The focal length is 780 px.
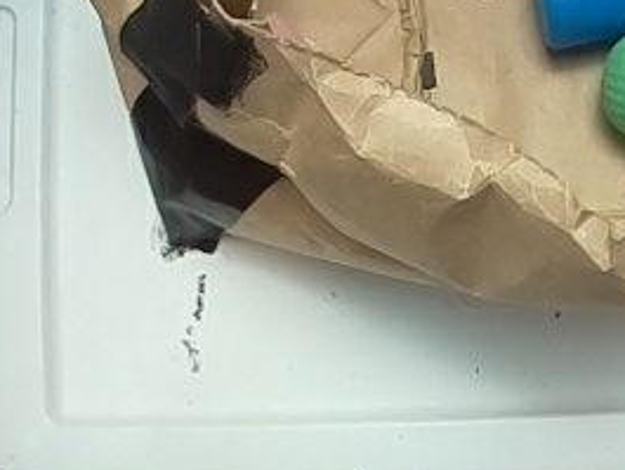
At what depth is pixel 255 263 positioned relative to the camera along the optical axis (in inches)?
11.15

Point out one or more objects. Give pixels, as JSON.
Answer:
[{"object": "crumpled brown paper basin", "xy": [489, 194]}, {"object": "white lid", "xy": [423, 374]}]

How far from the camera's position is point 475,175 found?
0.549 ft

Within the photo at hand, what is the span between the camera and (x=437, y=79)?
0.275m

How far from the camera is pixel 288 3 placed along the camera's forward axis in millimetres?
288
